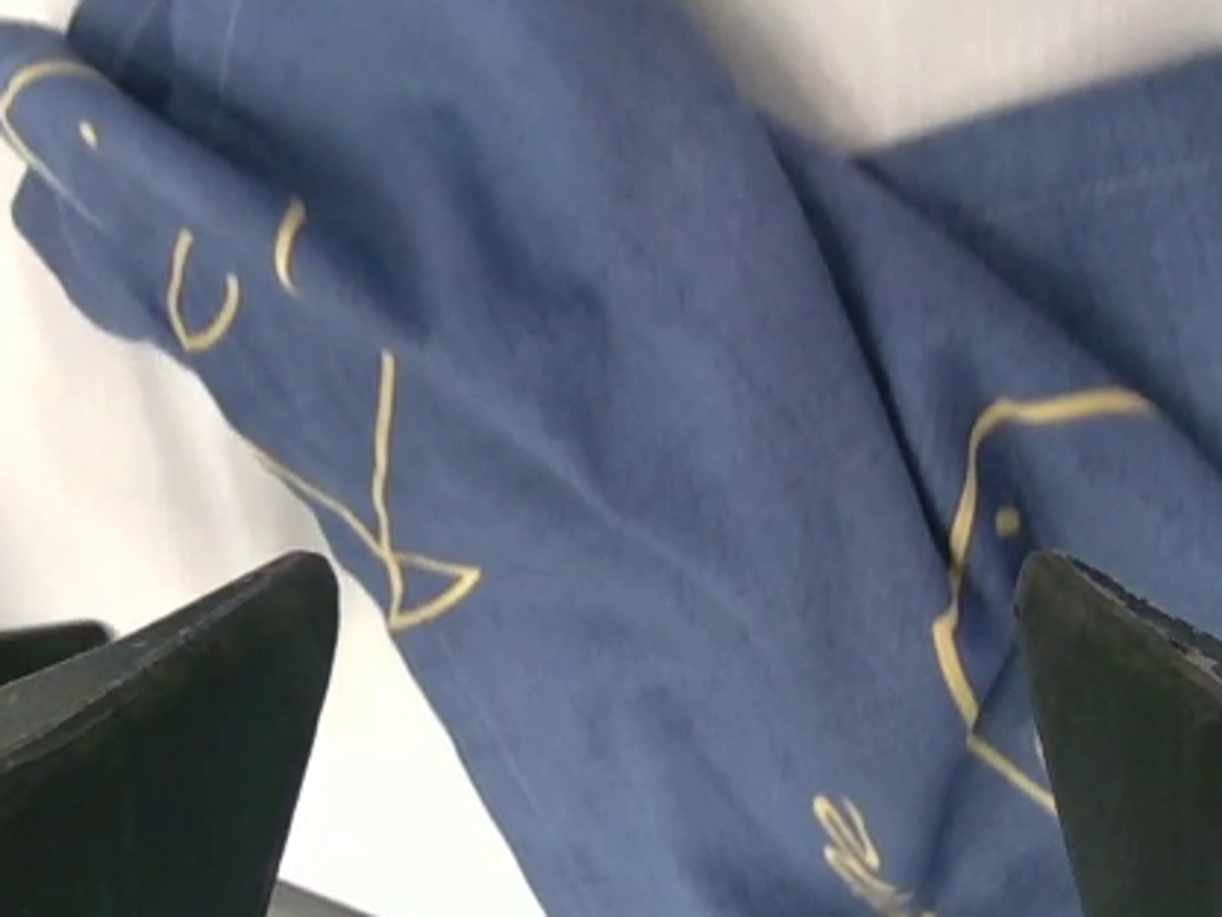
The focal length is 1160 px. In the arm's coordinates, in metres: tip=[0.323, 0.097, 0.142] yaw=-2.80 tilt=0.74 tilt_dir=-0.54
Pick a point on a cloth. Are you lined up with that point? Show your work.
Cloth: at (685, 418)
Going straight down, the gripper lands at: (964, 351)
Gap right in the image ~ -0.070 m
Gap up in the image ~ -0.028 m
Image right, in the arm's axes = (cos(yaw), sin(yaw)) = (cos(-2.80), sin(-2.80)) = (-0.942, -0.335)
Image up, in the arm's axes = (-sin(yaw), cos(yaw)) = (0.335, -0.942)
Move = gap right * image right + gap up * image up = -0.070 * (-0.942, -0.335) + (-0.028) * (0.335, -0.942) = (0.057, 0.050) m
New position = tip + move = (0.323, 0.097) + (0.057, 0.050) = (0.380, 0.147) m
Length of the move = sqrt(0.057**2 + 0.050**2) = 0.076 m
Lined up (within 0.02 m)? 0.076 >= 0.02, so no
